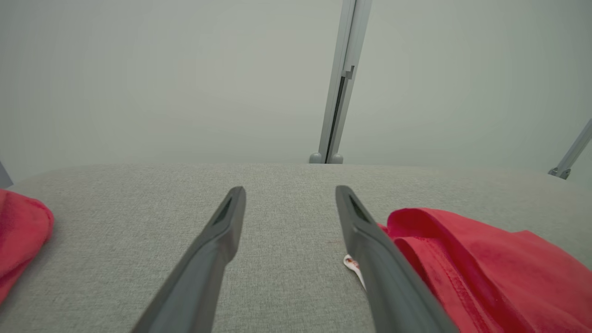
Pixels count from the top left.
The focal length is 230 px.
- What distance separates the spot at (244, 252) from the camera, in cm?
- 21.2 cm.
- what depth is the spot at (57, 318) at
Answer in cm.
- 14.8 cm.
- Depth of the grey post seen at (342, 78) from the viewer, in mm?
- 647 mm.
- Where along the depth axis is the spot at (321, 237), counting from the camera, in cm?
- 23.5 cm.
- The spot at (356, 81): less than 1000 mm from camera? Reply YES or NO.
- YES.
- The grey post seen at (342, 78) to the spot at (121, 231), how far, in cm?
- 62.3 cm.
